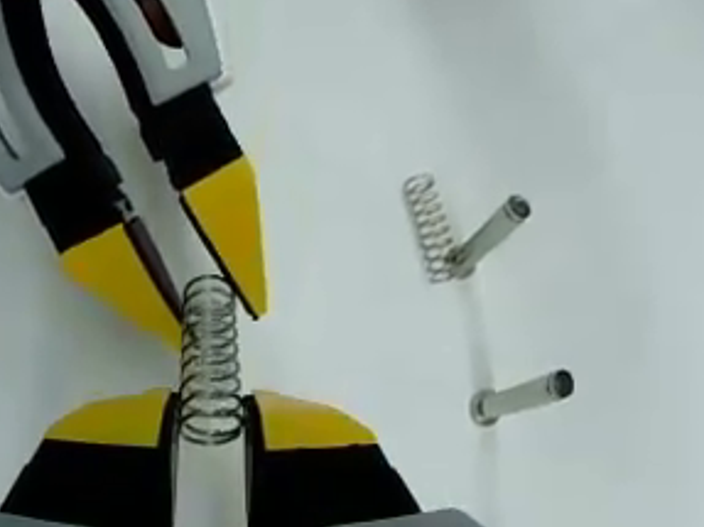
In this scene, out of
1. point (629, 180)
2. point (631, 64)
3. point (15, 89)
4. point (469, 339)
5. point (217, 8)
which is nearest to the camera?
point (15, 89)

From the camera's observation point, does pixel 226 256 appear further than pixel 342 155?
No

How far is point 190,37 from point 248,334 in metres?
0.129

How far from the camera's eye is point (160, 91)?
4.83 inches

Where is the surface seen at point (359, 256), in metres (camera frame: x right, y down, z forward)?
(0.004, -0.003, 0.244)

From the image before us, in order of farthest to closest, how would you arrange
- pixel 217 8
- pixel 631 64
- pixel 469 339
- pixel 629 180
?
pixel 631 64 → pixel 629 180 → pixel 217 8 → pixel 469 339

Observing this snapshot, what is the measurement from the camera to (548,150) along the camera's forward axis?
12.12 inches

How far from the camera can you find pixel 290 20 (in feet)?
0.962

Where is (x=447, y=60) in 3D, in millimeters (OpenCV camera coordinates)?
(67, -126, 316)

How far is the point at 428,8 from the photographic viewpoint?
0.333 metres

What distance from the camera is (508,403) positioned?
20.8 cm

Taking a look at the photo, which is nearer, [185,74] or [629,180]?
[185,74]

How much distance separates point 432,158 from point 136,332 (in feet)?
0.578

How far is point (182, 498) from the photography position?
182mm

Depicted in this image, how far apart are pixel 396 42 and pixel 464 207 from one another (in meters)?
0.118

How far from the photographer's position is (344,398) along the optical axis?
8.55 inches

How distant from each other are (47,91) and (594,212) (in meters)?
0.299

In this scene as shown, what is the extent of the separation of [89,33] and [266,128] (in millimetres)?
123

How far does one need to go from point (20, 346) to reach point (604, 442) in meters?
0.286

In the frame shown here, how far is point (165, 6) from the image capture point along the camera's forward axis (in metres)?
0.117

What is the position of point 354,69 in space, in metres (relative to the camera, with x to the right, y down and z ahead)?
(0.005, -0.111, 0.289)

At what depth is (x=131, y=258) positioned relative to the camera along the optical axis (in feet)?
0.434

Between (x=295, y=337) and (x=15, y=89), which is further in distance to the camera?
(x=295, y=337)
